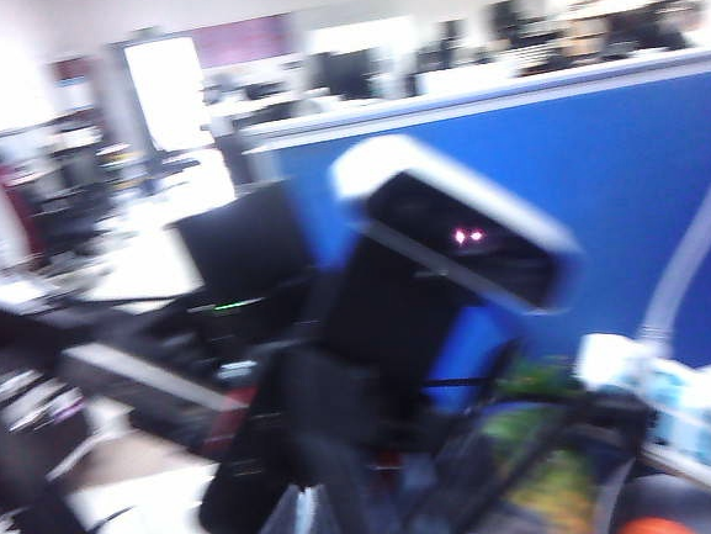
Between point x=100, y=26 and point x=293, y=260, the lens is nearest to point x=293, y=260.
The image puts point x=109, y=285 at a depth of 369.0 centimeters.
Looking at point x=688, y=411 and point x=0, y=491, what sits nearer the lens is point x=0, y=491.
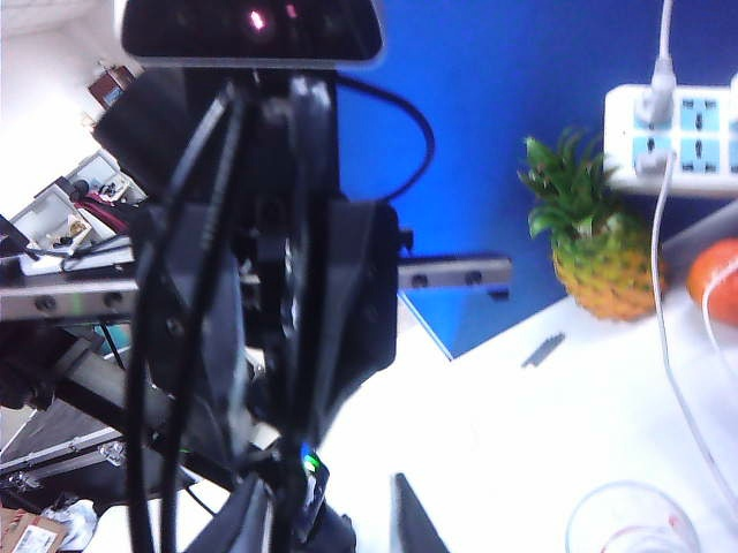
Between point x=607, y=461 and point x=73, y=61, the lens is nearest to point x=607, y=461.
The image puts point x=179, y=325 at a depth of 16.4 centimeters.
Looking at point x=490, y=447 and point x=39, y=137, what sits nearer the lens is point x=490, y=447.
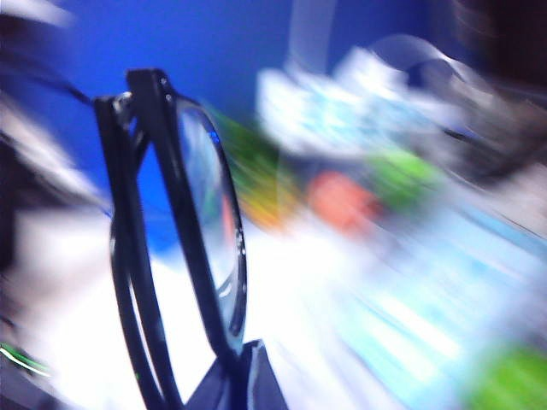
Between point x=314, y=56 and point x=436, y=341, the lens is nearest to point x=436, y=341.
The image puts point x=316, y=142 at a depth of 55.5 centimeters.
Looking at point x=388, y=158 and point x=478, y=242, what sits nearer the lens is point x=478, y=242.
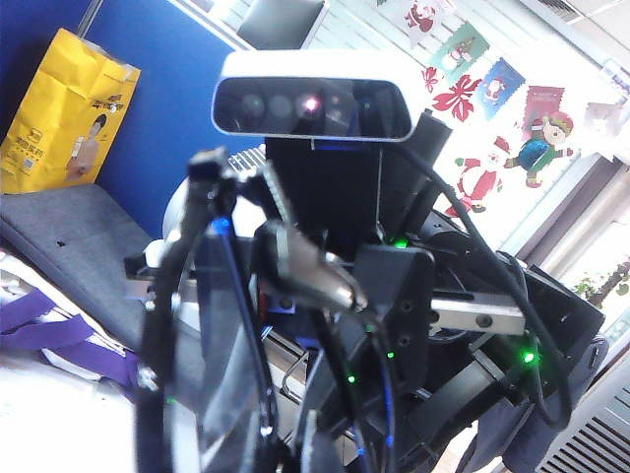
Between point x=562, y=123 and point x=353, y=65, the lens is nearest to point x=353, y=65.
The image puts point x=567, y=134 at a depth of 217.1 centimeters.
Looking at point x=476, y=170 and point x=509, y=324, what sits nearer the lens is point x=509, y=324.
